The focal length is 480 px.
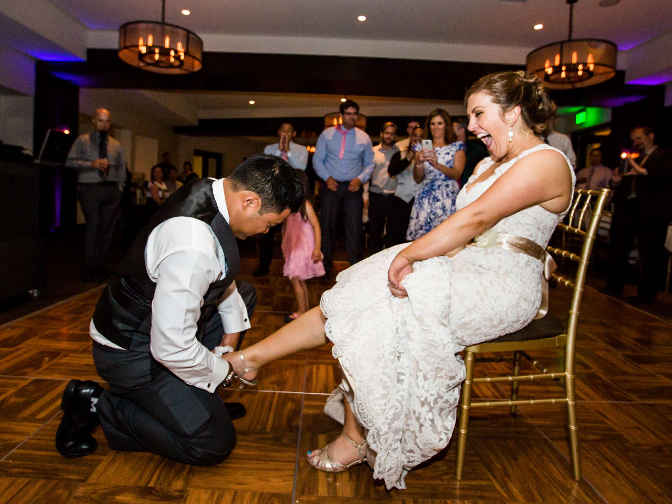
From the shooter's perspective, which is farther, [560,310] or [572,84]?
[572,84]

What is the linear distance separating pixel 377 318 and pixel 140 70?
22.1 feet

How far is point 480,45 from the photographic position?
6932 millimetres

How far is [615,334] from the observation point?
10.6 feet

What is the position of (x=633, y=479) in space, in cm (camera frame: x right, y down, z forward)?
(91, 70, 151)

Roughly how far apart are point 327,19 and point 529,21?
2.45 meters

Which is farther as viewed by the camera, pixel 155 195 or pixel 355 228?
pixel 155 195

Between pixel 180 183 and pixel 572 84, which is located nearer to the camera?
pixel 572 84

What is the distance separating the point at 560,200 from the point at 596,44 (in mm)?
4362

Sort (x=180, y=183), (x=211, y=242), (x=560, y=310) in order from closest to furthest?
1. (x=211, y=242)
2. (x=560, y=310)
3. (x=180, y=183)

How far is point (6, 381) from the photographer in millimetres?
1967

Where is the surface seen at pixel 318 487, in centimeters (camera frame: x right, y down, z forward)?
(-5, 68, 139)

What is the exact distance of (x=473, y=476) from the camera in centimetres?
149

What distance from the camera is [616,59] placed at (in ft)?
17.8

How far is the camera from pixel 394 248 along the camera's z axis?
1.49 m

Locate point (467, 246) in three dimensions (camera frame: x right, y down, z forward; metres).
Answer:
(0.43, -0.02, 1.62)

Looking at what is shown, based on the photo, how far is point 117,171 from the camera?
452 centimetres

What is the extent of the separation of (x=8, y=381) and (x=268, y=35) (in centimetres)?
600

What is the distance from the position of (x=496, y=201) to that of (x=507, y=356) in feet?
5.08

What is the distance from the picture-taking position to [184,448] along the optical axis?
1412 mm

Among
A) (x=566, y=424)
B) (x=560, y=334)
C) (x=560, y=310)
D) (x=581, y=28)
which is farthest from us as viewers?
(x=581, y=28)

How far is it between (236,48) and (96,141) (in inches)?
123

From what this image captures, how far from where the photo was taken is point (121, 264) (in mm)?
1334
